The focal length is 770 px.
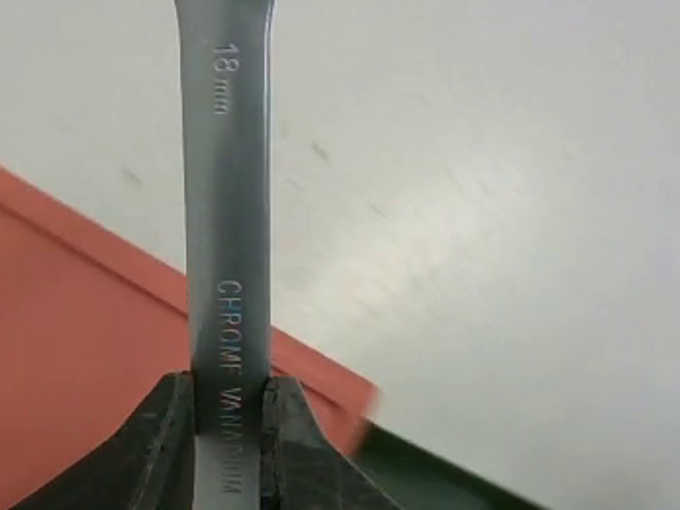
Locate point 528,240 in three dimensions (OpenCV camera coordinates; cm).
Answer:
(10.6, -0.8, 45.4)

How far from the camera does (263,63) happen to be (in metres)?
0.13

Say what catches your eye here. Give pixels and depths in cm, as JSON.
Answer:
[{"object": "slim silver wrench", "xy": [226, 220], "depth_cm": 13.6}]

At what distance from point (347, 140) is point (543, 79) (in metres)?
0.12

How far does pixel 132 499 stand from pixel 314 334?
0.34 m

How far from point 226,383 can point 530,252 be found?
33.8 cm

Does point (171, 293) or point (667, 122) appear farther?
point (667, 122)

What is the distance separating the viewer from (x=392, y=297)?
433mm

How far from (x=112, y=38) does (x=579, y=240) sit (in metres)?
0.29

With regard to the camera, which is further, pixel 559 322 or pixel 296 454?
pixel 559 322

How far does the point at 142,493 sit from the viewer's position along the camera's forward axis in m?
0.09

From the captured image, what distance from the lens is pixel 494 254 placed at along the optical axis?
449 millimetres

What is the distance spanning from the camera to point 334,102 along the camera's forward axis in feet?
1.47

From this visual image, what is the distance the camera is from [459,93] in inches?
18.22

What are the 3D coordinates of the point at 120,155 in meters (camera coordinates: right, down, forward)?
(-0.121, -0.055, 0.416)

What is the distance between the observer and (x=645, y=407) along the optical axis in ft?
1.47

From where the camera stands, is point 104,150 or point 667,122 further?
point 667,122

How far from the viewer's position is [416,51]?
1.516ft
